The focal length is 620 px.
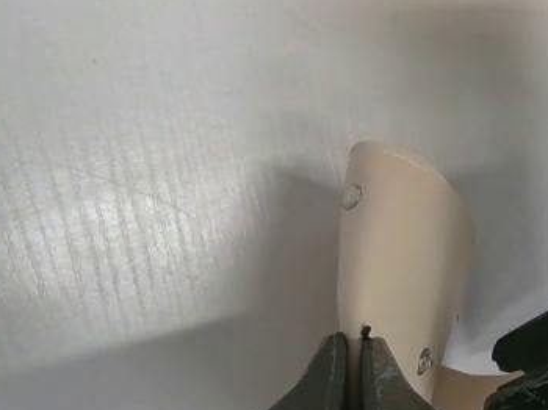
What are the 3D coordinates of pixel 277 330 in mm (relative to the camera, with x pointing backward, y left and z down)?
(-190, -1, 39)

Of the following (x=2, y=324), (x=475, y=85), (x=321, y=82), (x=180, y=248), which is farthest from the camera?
(x=475, y=85)

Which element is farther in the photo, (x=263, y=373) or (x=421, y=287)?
(x=263, y=373)

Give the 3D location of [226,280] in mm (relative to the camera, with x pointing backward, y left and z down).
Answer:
(-184, 14, 23)

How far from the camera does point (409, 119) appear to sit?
8.60 inches

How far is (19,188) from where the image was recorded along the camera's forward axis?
16.1 centimetres

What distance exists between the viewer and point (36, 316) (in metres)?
0.16

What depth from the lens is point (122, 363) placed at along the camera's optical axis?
169 mm

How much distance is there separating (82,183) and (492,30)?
164 millimetres

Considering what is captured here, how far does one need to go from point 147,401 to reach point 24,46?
0.10 metres

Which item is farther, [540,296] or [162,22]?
[540,296]

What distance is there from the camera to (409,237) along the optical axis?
154 millimetres

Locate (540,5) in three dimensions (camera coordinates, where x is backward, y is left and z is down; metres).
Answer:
(-0.254, -0.110, -0.083)

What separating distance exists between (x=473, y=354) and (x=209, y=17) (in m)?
0.15

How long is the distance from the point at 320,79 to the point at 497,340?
0.11 meters

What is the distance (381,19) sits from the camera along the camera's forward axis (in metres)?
0.21

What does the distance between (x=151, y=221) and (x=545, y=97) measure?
0.569 feet

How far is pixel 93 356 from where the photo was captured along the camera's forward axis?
16.6 cm

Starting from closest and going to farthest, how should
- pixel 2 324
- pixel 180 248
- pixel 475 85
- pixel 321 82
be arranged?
pixel 2 324 < pixel 180 248 < pixel 321 82 < pixel 475 85

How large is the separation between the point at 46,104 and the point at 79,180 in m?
0.02

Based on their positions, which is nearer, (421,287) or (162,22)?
(421,287)

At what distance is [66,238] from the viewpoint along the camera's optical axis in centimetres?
16.5

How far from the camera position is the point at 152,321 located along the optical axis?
0.569 ft
